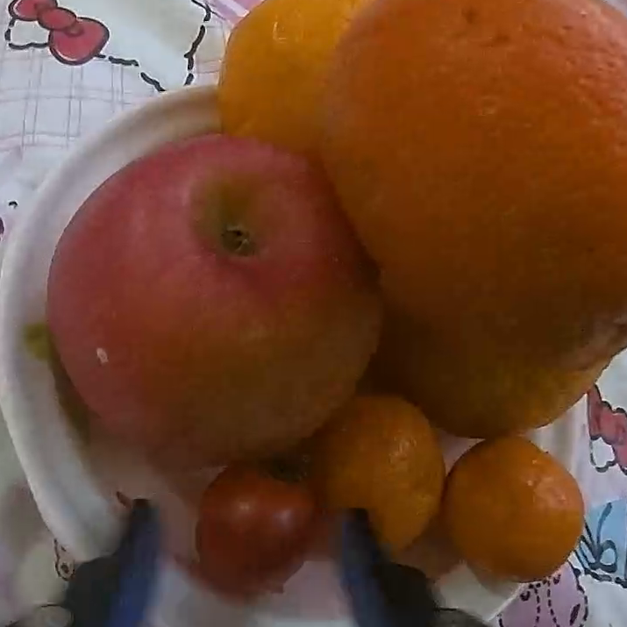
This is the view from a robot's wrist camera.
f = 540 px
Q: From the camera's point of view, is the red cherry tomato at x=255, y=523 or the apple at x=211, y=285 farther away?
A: red cherry tomato
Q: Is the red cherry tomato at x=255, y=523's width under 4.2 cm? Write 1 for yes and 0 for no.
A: 1
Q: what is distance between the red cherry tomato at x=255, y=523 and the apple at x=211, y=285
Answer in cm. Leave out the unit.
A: 5.6
